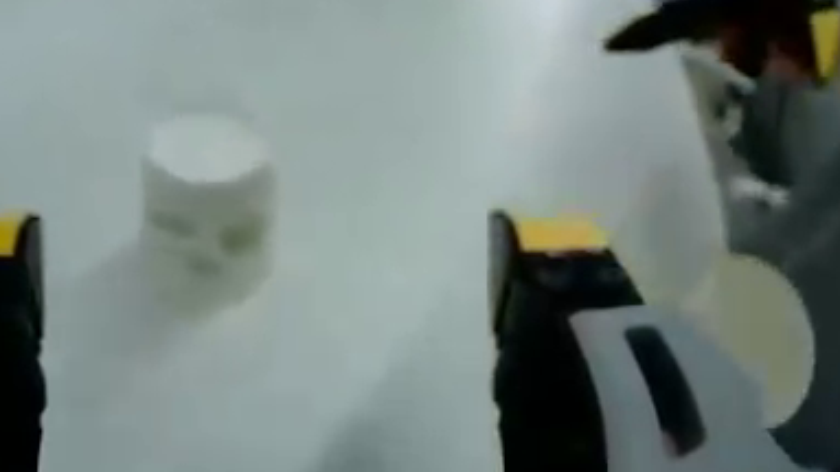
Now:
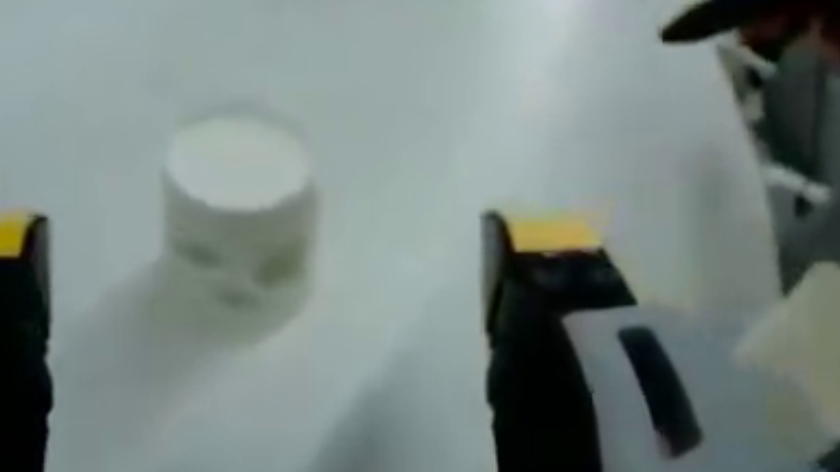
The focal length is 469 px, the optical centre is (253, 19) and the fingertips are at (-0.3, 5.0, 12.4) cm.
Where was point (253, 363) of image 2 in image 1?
[231, 348]
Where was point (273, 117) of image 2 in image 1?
[253, 124]
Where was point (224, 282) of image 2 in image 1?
[207, 276]
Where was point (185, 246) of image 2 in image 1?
[168, 241]
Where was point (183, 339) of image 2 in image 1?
[167, 325]
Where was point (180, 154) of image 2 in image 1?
[161, 151]
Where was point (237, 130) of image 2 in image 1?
[216, 131]
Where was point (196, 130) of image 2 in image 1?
[176, 130]
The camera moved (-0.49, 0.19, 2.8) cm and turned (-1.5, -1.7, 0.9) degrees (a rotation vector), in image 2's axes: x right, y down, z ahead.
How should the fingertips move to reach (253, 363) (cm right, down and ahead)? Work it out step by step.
Match in image 1: (231, 348)
Lens distortion: too large to triangulate
Depth ~ 15.4 cm
Right of the camera ~ 0.0 cm
Down from the camera ~ 14.1 cm
Offset = (right, down, depth) - fingertips = (0.0, 14.1, 15.4) - (-0.3, 5.0, 12.4) = (0.3, 9.1, 3.0) cm
If I closed now, would that point be between the fingertips? no
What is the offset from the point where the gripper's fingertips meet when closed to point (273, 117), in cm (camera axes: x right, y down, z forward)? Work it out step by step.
Match in image 1: (253, 124)
Lens distortion: small
With the camera's turn undone = (253, 124) rotated by (1.5, 1.7, -0.9) degrees = (268, 111)
Shift in y = 111 - 117 = -6 px, too small to triangulate
Depth ~ 29.8 cm
Right of the camera = (x - centre x) * depth / focal length = (273 - 253) * 29.8 / 469 = 1.3 cm
Down from the camera = (y - centre y) * depth / focal length = (117 - 19) * 29.8 / 469 = 6.2 cm
Offset = (right, down, depth) - fingertips = (1.3, 6.2, 29.8) - (-0.3, 5.0, 12.4) = (1.6, 1.2, 17.4) cm
If I closed now, would that point be between the fingertips? no
